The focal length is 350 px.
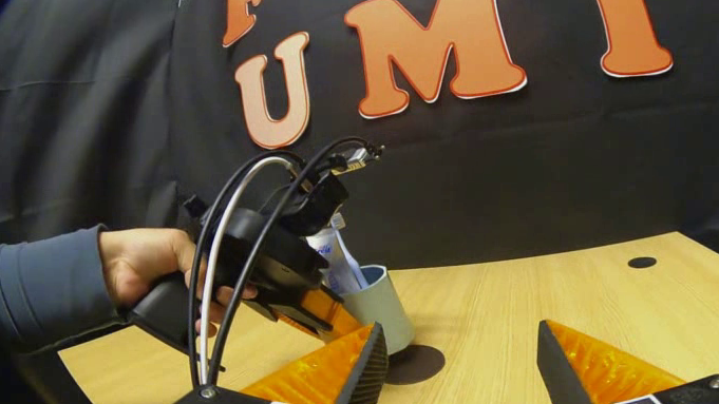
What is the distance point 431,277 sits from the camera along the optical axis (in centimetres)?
69.3

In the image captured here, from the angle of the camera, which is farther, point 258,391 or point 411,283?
point 411,283

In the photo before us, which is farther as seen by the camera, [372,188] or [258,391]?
[372,188]

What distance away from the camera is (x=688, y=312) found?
23.5 cm

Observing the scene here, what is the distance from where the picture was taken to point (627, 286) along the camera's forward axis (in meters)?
0.368

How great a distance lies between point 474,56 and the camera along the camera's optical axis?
0.562 meters

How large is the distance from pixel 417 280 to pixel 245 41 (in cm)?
90.8

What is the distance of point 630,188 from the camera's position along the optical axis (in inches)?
18.70

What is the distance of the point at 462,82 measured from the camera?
59.2cm

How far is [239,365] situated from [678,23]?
3.283ft

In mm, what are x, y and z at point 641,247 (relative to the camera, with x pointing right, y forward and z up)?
(513, 464, -109)

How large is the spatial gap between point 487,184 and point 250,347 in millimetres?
565

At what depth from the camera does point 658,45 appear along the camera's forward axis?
356 mm

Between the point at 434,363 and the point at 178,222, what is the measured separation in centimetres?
96.0

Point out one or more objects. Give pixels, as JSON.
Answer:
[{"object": "cup", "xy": [389, 310]}]

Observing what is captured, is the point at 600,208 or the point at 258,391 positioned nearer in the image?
the point at 258,391

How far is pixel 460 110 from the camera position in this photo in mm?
615

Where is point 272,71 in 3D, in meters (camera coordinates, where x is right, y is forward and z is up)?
(-0.261, 0.856, 0.395)
